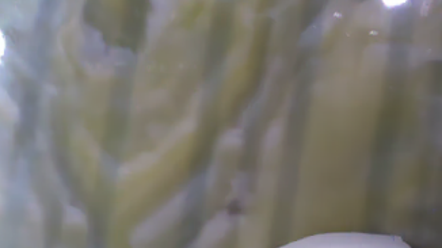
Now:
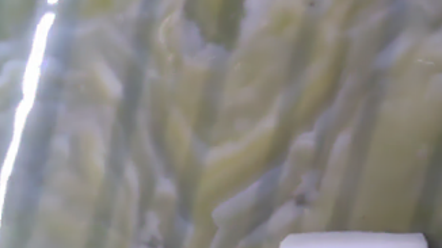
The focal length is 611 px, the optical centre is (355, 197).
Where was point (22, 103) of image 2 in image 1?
out of view
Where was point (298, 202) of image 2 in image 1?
[232, 211]
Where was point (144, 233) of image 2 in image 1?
out of view
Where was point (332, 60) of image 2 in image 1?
[251, 46]
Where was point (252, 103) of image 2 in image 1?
[167, 105]
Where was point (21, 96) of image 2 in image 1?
out of view
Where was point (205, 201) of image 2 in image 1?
[123, 225]
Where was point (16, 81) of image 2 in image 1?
out of view
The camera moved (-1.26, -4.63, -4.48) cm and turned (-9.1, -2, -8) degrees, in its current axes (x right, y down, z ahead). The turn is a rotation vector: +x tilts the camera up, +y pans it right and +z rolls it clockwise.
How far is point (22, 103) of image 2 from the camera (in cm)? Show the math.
In image 1: out of view, so can't triangulate
Estimated depth ≈ 31.8 cm
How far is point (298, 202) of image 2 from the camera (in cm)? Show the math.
In image 1: (232, 211)
Lens distortion: small
With the camera's turn undone = (232, 211) rotated by (9.1, 2, 8) degrees = (259, 98)
Shift in y = 98 - 202 = -104 px
Pixels from centre = 98 - 197 = -99 px
Depth = (focal length · move down - pixels from centre · move ahead) / shift = (611 · (-4.63) - (-99) · (-4.48)) / (-104) = (-2828.93 - 443.52) / (-104) = -3272.45 / (-104) = 31.5 cm
